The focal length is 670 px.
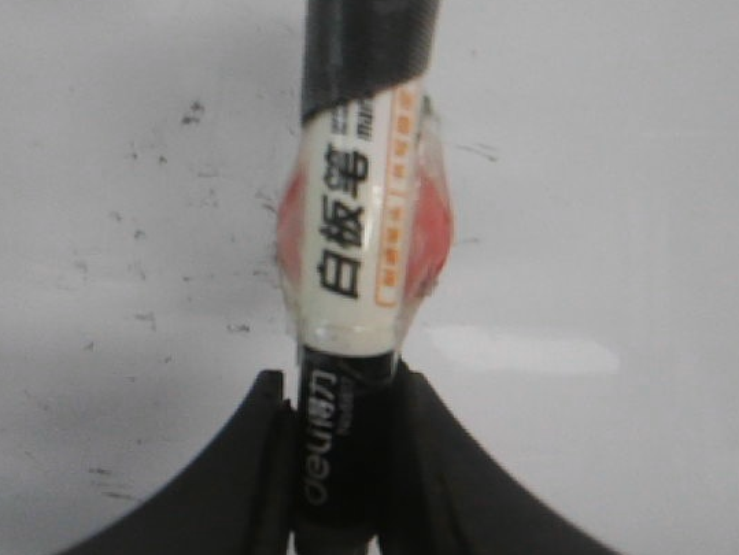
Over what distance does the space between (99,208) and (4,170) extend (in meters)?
0.024

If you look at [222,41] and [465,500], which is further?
[222,41]

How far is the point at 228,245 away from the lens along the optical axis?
0.179 metres

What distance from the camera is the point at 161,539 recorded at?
0.067m

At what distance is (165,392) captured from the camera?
0.665 feet

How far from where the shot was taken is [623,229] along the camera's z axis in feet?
0.597

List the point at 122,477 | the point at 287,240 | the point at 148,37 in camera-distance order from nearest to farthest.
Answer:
the point at 287,240, the point at 148,37, the point at 122,477

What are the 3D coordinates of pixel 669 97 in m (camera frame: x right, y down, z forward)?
(0.072, -0.043, 0.165)

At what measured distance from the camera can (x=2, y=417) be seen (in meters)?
0.206

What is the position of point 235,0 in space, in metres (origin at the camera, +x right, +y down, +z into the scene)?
(-0.030, -0.062, 0.149)

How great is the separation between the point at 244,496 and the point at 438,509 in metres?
0.022

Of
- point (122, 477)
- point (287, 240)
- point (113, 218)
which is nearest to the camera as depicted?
point (287, 240)

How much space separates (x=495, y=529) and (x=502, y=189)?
11.5cm

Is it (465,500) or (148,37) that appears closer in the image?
(465,500)

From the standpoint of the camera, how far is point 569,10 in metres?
0.154

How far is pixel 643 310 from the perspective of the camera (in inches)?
7.67

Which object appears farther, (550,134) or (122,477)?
(122,477)

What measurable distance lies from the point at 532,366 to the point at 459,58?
0.310 feet

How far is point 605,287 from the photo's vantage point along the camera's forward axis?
0.191 m

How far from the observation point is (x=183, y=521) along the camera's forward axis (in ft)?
0.233

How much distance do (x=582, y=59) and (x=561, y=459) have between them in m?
0.128

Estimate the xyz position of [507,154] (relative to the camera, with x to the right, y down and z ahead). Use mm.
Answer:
(35, -31, 170)
